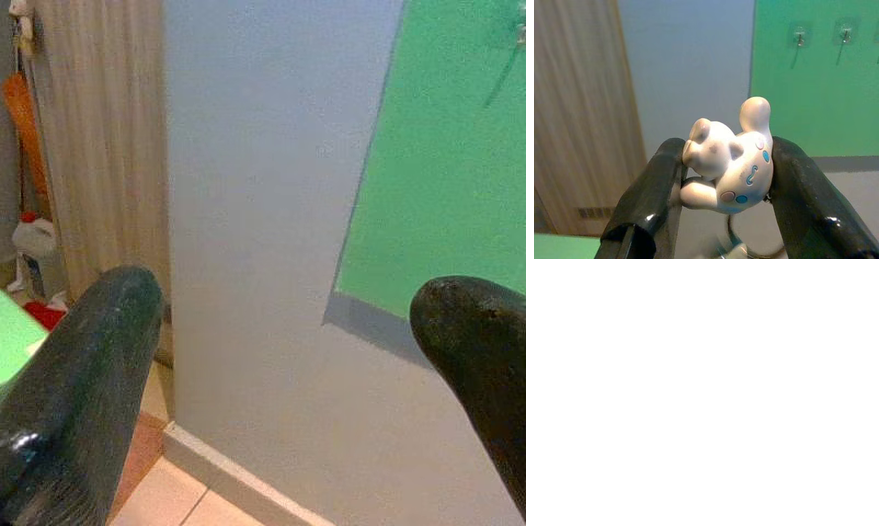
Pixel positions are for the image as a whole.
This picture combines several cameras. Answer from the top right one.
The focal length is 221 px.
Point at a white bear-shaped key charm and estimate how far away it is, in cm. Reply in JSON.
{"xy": [731, 161], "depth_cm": 7.9}
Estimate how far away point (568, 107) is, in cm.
71.3
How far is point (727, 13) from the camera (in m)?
0.443
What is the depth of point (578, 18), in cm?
60.7
